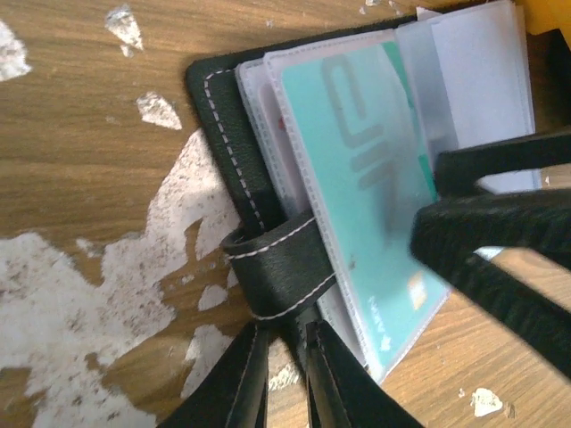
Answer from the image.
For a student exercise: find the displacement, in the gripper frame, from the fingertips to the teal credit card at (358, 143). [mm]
About 19 mm to the right, 49 mm up and 24 mm forward.

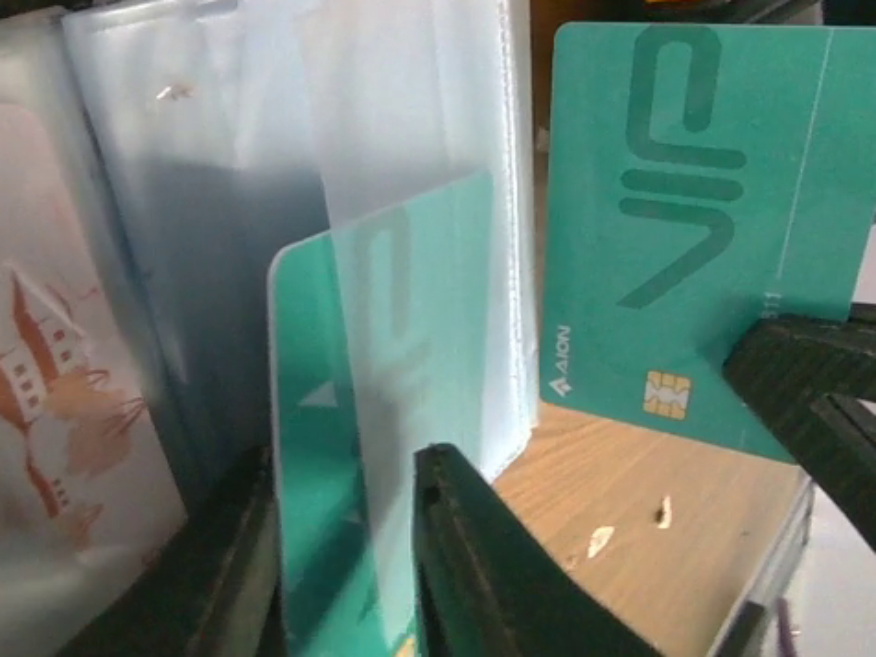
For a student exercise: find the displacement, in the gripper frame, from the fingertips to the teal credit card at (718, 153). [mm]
About 64 mm to the right, 31 mm up and 47 mm forward.

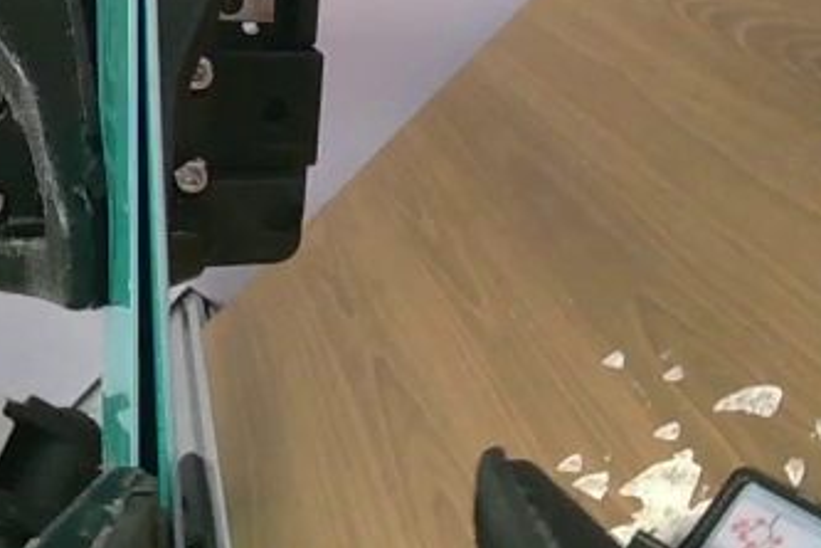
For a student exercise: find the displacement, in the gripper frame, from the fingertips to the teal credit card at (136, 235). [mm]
About 22 mm to the left, 15 mm up and 29 mm forward.

